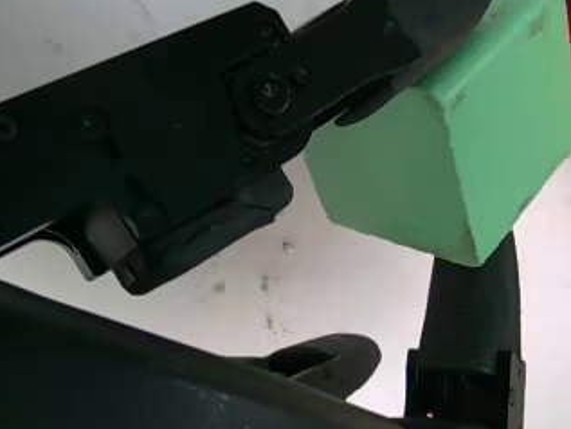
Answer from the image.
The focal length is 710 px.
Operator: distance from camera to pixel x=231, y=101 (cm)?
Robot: The depth is 9.0 centimetres.
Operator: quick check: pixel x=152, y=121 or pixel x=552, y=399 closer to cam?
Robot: That's pixel x=152, y=121.
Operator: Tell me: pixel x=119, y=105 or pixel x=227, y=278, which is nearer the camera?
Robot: Should be pixel x=119, y=105.
